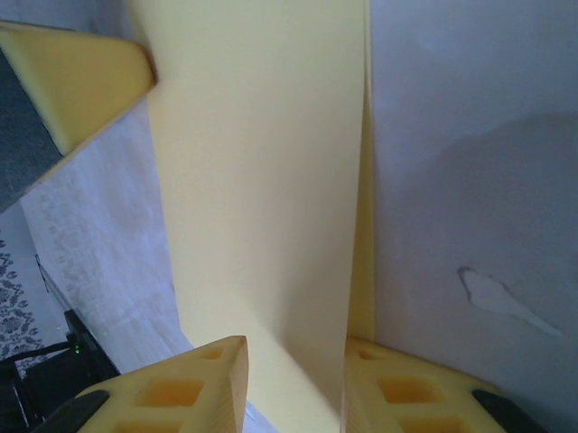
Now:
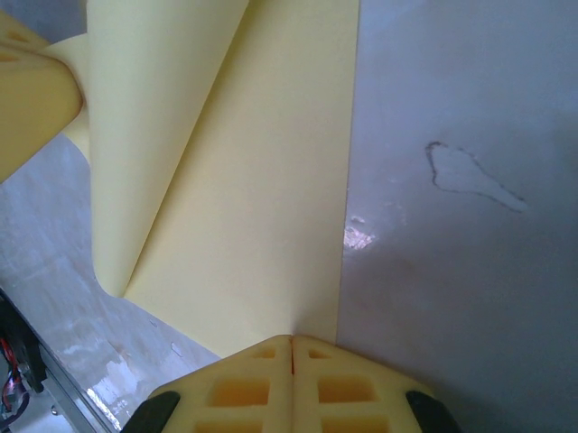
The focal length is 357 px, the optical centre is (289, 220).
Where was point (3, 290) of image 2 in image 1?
[95, 338]
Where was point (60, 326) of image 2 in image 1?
hidden
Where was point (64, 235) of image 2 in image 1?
[146, 301]
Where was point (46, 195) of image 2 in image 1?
[129, 266]
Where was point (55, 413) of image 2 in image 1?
out of view
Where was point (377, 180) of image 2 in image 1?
[417, 293]
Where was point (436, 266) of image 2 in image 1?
[482, 375]
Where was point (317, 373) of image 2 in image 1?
on the gripper
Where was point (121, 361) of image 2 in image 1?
hidden
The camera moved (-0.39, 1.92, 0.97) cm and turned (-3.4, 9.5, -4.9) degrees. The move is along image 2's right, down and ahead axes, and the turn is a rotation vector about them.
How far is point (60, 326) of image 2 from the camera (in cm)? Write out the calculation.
Same point in image 1: hidden, so can't triangulate
Depth ≈ 24.8 cm
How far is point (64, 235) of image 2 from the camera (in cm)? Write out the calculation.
Same point in image 1: (146, 301)
Lens distortion: small
Without the rotation = (146, 301) rotated by (3.4, -9.5, 4.9) degrees = (68, 269)
Disparity in y = 269 - 235 = 34 px
Pixels from centre = 269 - 220 = 49 px
Depth = (focal length · move down - pixels from centre · move ahead) / disparity = (357 · 1.92 - 49 · 0.97) / 34 = (685.44 - 47.53) / 34 = 637.91 / 34 = 18.8 cm
